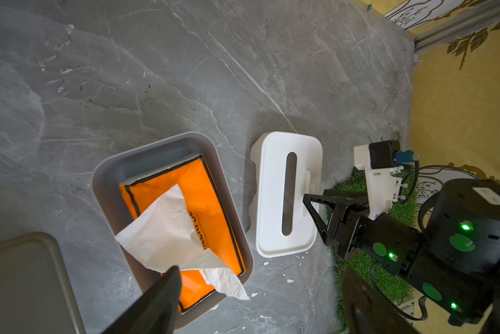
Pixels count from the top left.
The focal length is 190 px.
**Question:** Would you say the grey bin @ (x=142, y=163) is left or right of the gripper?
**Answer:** left

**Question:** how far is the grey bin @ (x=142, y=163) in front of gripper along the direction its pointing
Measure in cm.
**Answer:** 17.8cm

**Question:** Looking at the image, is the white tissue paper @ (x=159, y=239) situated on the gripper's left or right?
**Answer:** left

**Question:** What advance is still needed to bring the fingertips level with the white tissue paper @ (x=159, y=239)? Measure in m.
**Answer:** 0.070m

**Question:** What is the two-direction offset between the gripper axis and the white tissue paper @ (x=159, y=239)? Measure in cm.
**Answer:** left 9.1cm; down 4.7cm

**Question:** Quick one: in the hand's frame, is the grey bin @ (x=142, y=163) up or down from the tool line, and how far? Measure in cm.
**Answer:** down 2.5cm

